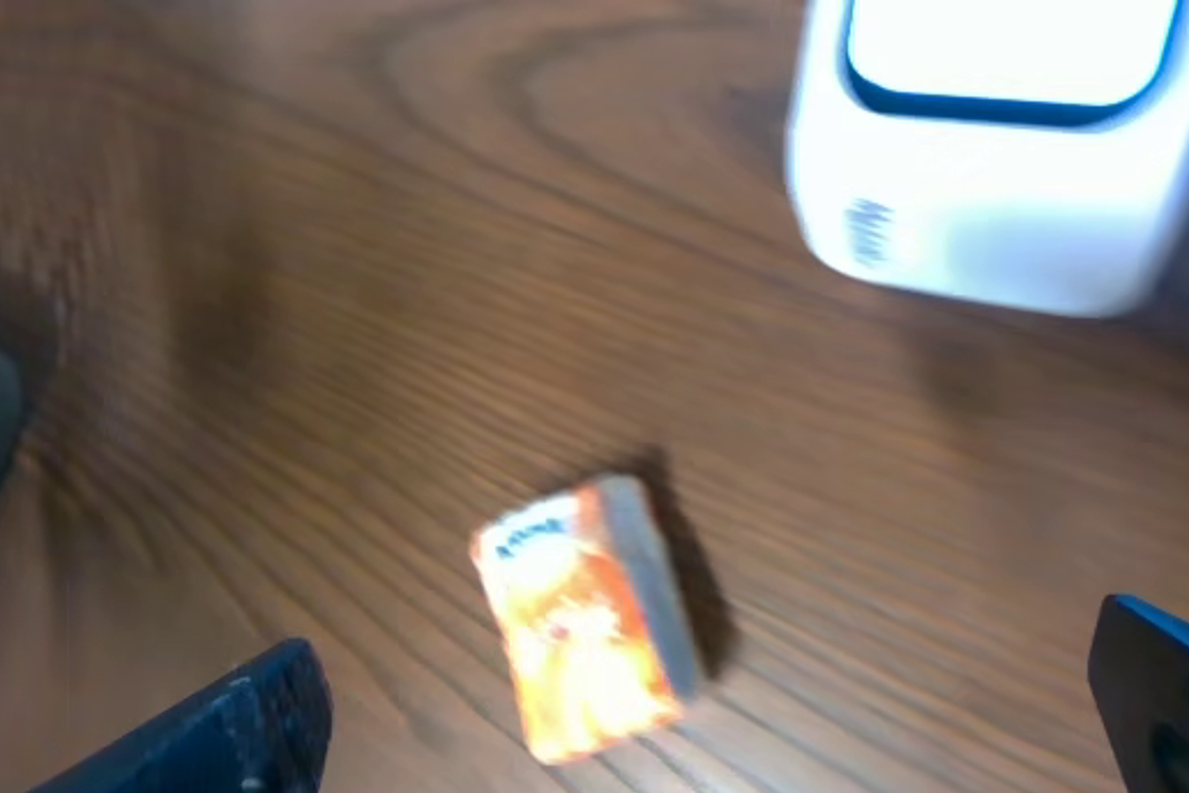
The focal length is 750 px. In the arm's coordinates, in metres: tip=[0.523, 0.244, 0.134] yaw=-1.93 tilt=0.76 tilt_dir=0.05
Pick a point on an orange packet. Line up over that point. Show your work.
Orange packet: at (568, 554)
Where the gripper would land: (855, 641)
Offset right in the picture ~ -0.079 m
Offset up in the picture ~ 0.025 m
Picture right, in the arm's axes = (cos(yaw), sin(yaw)) = (cos(-1.93), sin(-1.93)) = (-0.352, -0.936)
Picture up, in the arm's axes = (-sin(yaw), cos(yaw)) = (0.936, -0.352)
Move = offset right * picture right + offset up * picture up = -0.079 * (-0.352, -0.936) + 0.025 * (0.936, -0.352) = (0.051, 0.065) m
Target = tip + move = (0.523, 0.244) + (0.051, 0.065) = (0.574, 0.309) m
Distance to move = sqrt(0.051**2 + 0.065**2) = 0.083 m
Lined up already (within 0.02 m)? 0.083 >= 0.02, so no
